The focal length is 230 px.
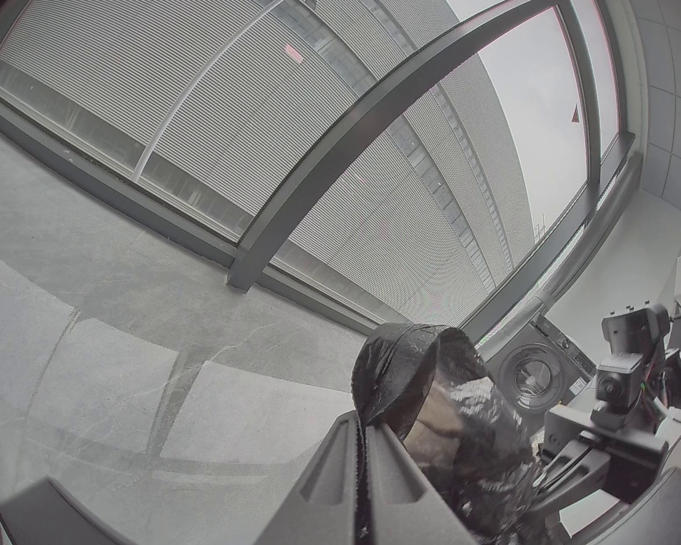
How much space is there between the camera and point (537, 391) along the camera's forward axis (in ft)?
3.14

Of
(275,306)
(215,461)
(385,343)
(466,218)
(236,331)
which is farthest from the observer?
(466,218)

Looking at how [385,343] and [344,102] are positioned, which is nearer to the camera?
[385,343]

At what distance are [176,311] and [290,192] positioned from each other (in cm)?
38.1

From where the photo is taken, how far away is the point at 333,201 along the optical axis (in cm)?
72.3

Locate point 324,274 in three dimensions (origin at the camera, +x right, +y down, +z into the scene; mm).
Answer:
(-63, 7, 873)

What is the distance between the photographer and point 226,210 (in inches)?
25.49

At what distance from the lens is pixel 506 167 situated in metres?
0.82

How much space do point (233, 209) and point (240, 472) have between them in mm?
657

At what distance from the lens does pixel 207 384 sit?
1.070ft

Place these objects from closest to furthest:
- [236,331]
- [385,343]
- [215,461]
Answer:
1. [385,343]
2. [215,461]
3. [236,331]

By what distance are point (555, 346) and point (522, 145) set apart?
1143 millimetres

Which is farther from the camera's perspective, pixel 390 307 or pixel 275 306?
pixel 390 307

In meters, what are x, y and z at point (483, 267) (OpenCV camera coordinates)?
(0.811, -0.043, 1.143)

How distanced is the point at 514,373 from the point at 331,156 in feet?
5.08

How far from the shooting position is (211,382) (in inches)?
13.19

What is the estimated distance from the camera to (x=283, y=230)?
59.8 centimetres

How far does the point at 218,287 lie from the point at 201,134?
417mm

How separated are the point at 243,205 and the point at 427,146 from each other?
24.97 inches

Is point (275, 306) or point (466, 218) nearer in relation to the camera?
point (275, 306)

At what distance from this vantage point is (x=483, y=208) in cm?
91.7

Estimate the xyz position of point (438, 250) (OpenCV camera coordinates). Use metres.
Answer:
(0.449, -0.106, 0.981)

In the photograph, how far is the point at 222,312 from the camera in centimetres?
50.1
